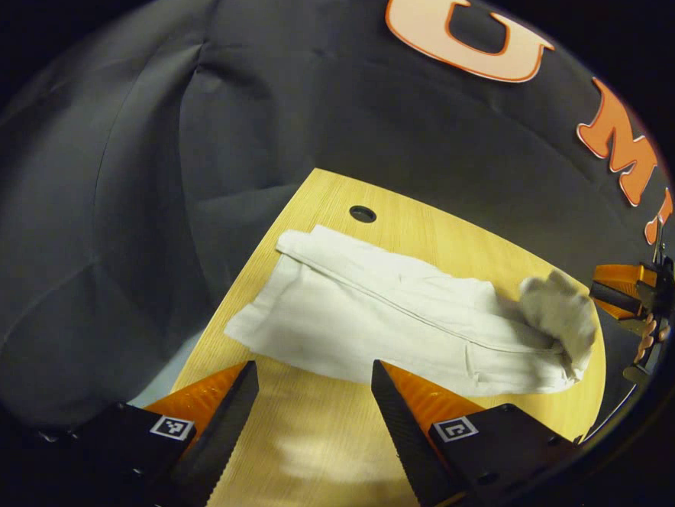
Q1. Estimate depth: point (460, 368).
a. 27.4 cm
b. 18.3 cm
A1. a. 27.4 cm

Q2. Estimate depth: point (188, 361).
a. 19.6 cm
b. 8.5 cm
c. 12.9 cm
d. 5.6 cm
A2. a. 19.6 cm

Q3. Estimate depth: point (489, 184).
a. 46.4 cm
b. 101.0 cm
c. 219.5 cm
A3. a. 46.4 cm

